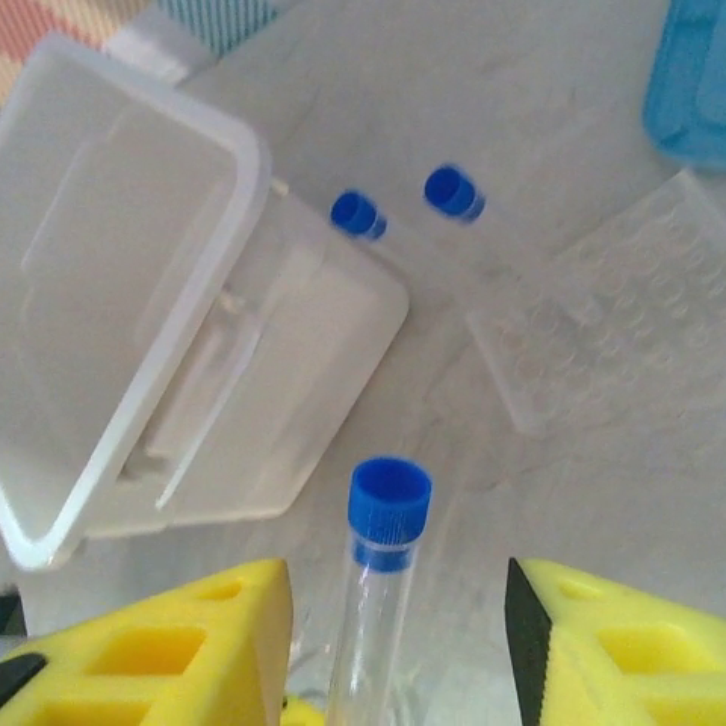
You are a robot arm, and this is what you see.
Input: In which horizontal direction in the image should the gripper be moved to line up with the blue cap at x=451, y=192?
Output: Right.
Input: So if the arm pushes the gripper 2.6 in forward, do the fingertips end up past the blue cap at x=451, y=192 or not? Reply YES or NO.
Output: NO.
